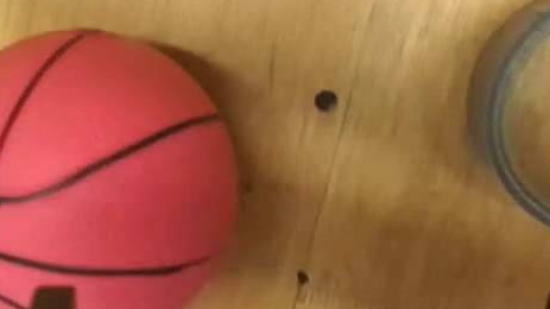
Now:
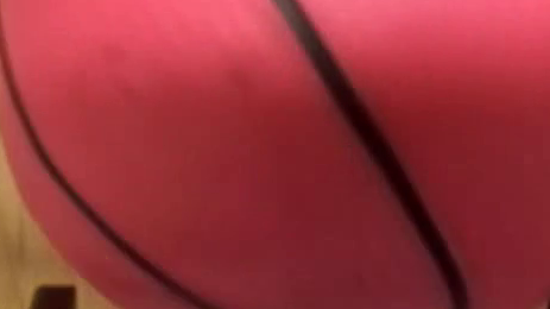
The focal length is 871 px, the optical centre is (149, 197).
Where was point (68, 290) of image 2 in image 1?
on the gripper
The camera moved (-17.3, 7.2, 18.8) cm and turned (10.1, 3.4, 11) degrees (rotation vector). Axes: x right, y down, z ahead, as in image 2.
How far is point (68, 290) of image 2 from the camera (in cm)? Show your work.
In image 1: it moves with the camera, so can't triangulate
Estimated depth: about 15.4 cm
